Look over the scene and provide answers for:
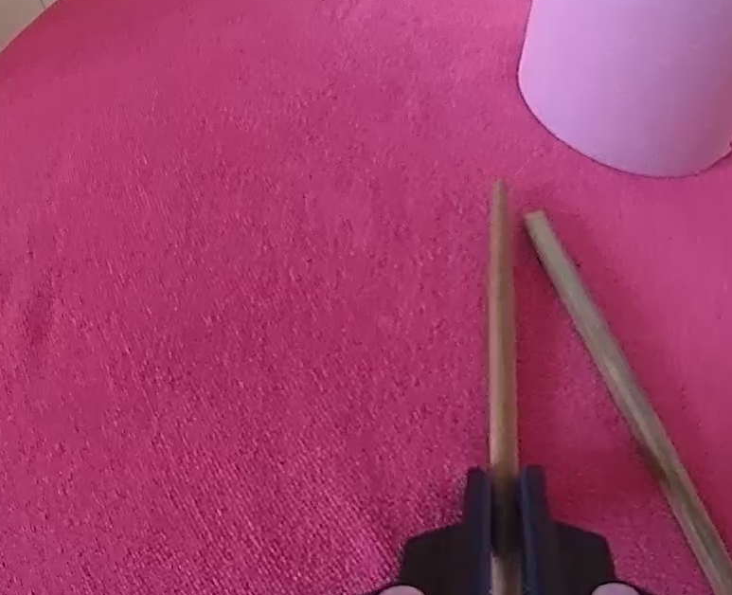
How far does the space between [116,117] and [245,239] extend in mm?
82

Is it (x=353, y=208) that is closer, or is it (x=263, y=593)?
(x=263, y=593)

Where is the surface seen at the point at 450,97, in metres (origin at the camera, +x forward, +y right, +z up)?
(0.188, 0.026, 0.068)

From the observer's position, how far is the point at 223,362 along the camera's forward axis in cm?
14.4

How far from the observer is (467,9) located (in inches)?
8.55

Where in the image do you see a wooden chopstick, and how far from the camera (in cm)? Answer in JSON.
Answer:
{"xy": [500, 322], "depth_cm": 14.1}

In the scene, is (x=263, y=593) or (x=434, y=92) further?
(x=434, y=92)

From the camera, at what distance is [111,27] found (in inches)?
8.86

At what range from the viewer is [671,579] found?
0.359 feet

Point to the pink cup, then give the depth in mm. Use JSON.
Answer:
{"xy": [671, 9], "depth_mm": 129}

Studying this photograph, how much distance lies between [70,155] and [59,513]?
120 mm

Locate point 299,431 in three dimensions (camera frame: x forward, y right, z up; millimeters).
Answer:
(134, -16, -31)

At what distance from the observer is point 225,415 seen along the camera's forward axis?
0.137 metres

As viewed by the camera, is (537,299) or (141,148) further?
(141,148)

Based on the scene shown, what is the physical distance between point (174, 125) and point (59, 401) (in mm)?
97

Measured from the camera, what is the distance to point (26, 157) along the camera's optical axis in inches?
7.37

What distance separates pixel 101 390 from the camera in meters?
0.141

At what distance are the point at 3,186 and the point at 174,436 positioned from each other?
0.123 m

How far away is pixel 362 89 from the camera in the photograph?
192 mm
